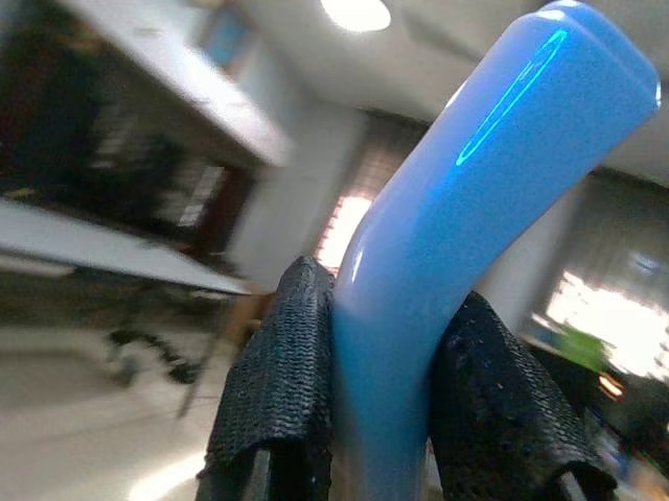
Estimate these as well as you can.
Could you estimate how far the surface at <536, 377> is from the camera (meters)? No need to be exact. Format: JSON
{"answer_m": 0.06}

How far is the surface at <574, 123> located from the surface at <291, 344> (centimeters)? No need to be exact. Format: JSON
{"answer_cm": 6}

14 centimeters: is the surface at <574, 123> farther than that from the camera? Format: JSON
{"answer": false}

